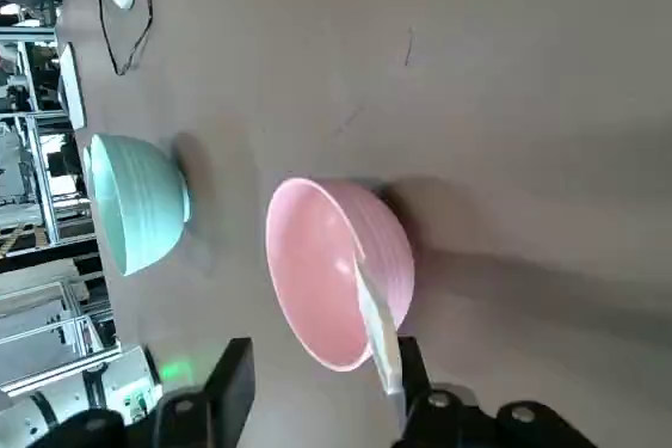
Question: how far in front of the tool tip is the spoon at (374, 315), along the approach
A. 0.089 metres
B. 0.055 metres
C. 0.034 metres
D. 0.021 metres
Answer: D.

Question: In the wrist cam view, is the spoon at (374, 315) up or down from where the gripper points, and by how much? Answer in m.
Answer: Up by 0.005 metres

Question: What lateral offset do the fingertips have to make up to be aligned with the spoon at (374, 315)? Answer in m.
Answer: Right by 0.017 metres

